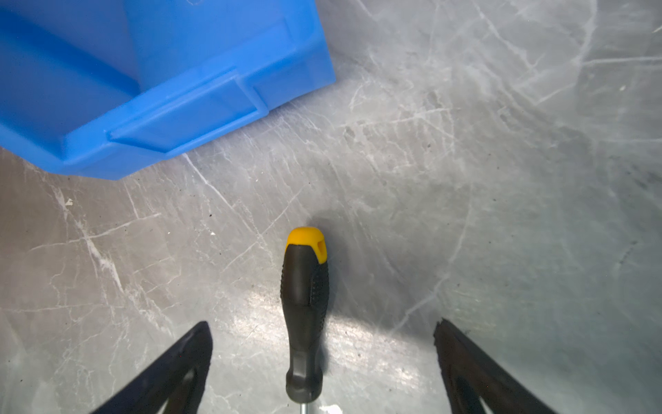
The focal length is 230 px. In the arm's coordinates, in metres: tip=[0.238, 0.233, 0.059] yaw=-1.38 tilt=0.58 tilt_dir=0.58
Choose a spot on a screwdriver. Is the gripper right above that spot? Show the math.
Screwdriver: at (304, 304)
Where the gripper would land: (340, 296)
Error right in the picture ≈ -0.014 m
Error up in the picture ≈ 0.003 m
Picture right, in the arm's axes = (cos(yaw), sin(yaw)) = (cos(-1.38), sin(-1.38)) = (0.190, -0.982)
Picture up, in the arm's axes = (-sin(yaw), cos(yaw)) = (0.982, 0.190)
Move = error right * picture right + error up * picture up = -0.014 * (0.190, -0.982) + 0.003 * (0.982, 0.190) = (0.000, 0.014) m
Goal = tip + move = (0.238, 0.233) + (0.000, 0.014) = (0.238, 0.247) m
Length of the move = sqrt(0.000^2 + 0.014^2) = 0.014 m
Lined up (within 0.02 m)? 0.014 < 0.02, so yes
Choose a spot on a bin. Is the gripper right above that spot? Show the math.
Bin: at (214, 90)
Where the gripper would land: (340, 296)
Error right in the picture ≈ -0.050 m
Error up in the picture ≈ 0.099 m
Picture right, in the arm's axes = (cos(yaw), sin(yaw)) = (cos(-1.38), sin(-1.38)) = (0.190, -0.982)
Picture up, in the arm's axes = (-sin(yaw), cos(yaw)) = (0.982, 0.190)
Move = error right * picture right + error up * picture up = -0.050 * (0.190, -0.982) + 0.099 * (0.982, 0.190) = (0.088, 0.068) m
Goal = tip + move = (0.238, 0.233) + (0.088, 0.068) = (0.326, 0.301) m
Length of the move = sqrt(0.088^2 + 0.068^2) = 0.111 m
Lined up (within 0.02 m)? 0.111 >= 0.02, so no
